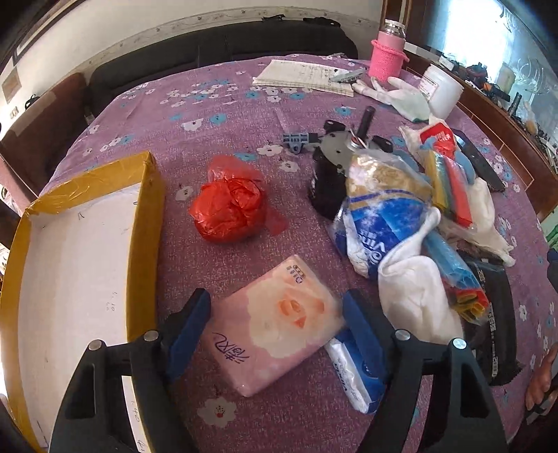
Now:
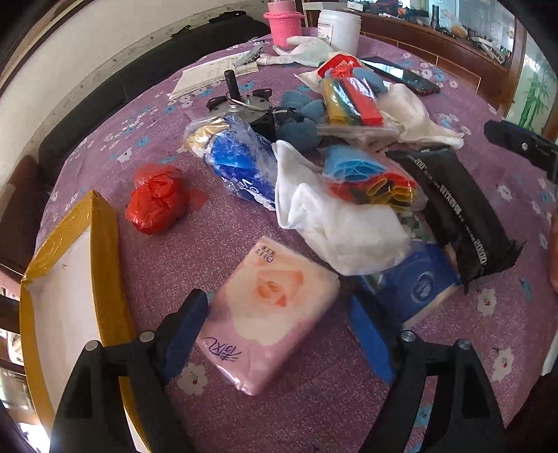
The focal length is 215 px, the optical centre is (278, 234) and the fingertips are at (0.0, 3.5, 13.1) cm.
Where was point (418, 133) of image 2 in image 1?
[484, 238]
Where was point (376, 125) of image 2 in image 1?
[463, 225]
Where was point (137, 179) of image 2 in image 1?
[214, 170]
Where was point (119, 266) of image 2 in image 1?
[157, 257]
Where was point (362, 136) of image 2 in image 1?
[448, 230]
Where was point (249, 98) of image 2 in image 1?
[369, 141]
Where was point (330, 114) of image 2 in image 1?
[435, 200]
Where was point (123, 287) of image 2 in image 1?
[156, 284]
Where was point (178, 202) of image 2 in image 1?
[256, 220]
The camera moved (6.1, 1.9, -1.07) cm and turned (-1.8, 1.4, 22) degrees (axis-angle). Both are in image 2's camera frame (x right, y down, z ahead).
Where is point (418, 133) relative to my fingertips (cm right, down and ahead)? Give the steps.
Match in image 1: (484, 238)
Lens distortion: too large to triangulate
Depth ~ 16.8 cm
Right of the camera ~ 14.5 cm
Down from the camera ~ -10.4 cm
Offset = (right, down, depth) - fingertips = (14.5, -10.4, 16.8) - (0.0, 3.5, 13.1) = (14.5, -13.9, 3.7) cm
If I closed now, would that point be between the fingertips? no
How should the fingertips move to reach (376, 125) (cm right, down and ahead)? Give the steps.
Match in image 1: (463, 225)
Lens distortion: too large to triangulate
Depth ~ 14.6 cm
Right of the camera ~ 8.0 cm
Down from the camera ~ -8.9 cm
Offset = (right, down, depth) - fingertips = (8.0, -8.9, 14.6) - (0.0, 3.5, 13.1) = (8.0, -12.4, 1.5) cm
If I closed now, would that point be between the fingertips? no
